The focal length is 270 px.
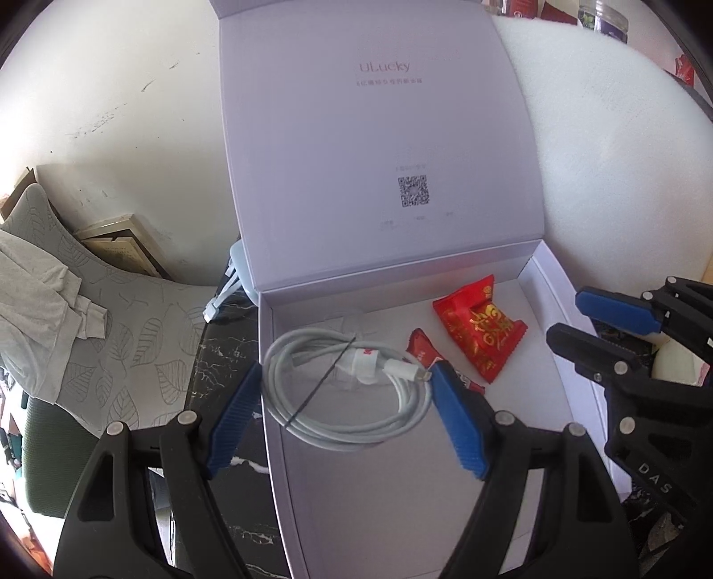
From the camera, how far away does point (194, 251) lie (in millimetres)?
621

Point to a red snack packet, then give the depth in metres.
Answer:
(479, 328), 0.173 metres

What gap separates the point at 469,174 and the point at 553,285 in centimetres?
11.0

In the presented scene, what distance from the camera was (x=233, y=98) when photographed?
13.7cm

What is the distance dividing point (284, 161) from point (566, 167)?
8.04 inches

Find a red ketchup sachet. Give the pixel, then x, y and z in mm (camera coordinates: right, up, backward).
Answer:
(423, 349), at (51, -43, -178)

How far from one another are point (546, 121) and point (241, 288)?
0.952ft

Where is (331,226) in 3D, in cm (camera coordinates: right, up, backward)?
(-1.0, 3.6, -16.3)

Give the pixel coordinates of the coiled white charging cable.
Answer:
(344,397)

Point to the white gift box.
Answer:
[402,499]

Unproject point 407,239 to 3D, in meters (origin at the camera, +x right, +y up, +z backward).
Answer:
(0.038, 0.029, -0.169)

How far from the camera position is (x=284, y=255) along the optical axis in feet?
0.544

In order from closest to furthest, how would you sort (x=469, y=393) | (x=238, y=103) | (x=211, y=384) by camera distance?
1. (x=469, y=393)
2. (x=238, y=103)
3. (x=211, y=384)

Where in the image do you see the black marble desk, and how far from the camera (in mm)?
[227, 357], 210 mm

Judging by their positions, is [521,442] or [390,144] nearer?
[521,442]

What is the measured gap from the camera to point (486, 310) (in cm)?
17.6

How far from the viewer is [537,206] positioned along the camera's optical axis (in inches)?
6.58

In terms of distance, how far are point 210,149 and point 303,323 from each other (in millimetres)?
369

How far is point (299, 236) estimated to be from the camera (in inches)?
6.44

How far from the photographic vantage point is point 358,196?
0.522ft

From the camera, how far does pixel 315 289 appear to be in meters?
0.179

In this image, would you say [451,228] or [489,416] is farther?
[451,228]
